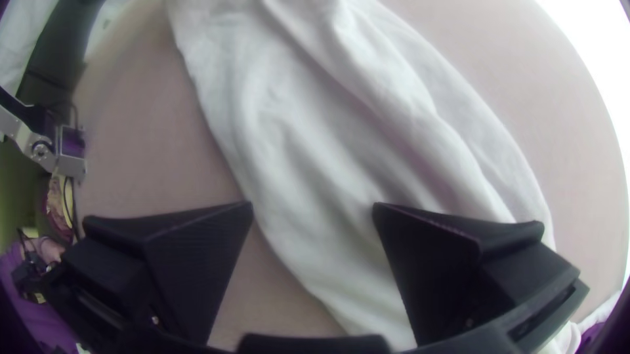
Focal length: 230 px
**Question:** dist the surface at (361, 153) to the cloth at (315, 158)? Tell me briefly.
**Answer:** About 1.1in, straight-line.

**Question:** What depth would a depth sensor at the camera report for the surface at (249, 160)? Tell me briefly.
**Answer:** Close to 5.6in.

**Question:** Is the cloth at (315, 158) nearer than 2.7in to the camera or not?
**Answer:** no

**Question:** Along the viewing direction, how far away is the surface at (267, 125)? Tell me briefly.
**Answer:** The depth is 5.7in.

**Question:** What's the straight distance from the surface at (392, 167) over to the surface at (249, 160)? Tell me briefly.
**Answer:** Around 3.5in, point to point.

**Question:** Along the viewing direction, how far away is the surface at (266, 156)? Tell me briefly.
**Answer:** Depth: 5.5in.

